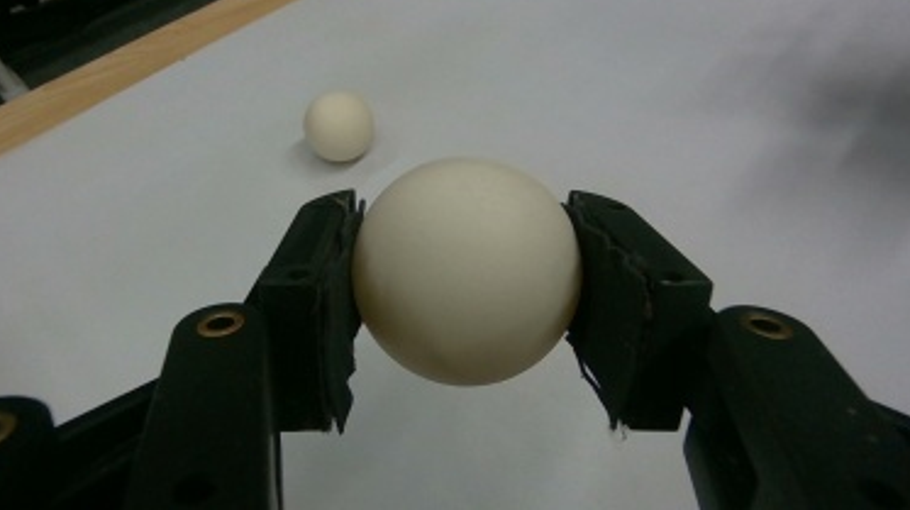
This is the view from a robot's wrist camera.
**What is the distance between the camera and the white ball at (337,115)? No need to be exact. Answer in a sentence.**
Relative to the camera, the white ball at (337,115) sits at a depth of 11in.

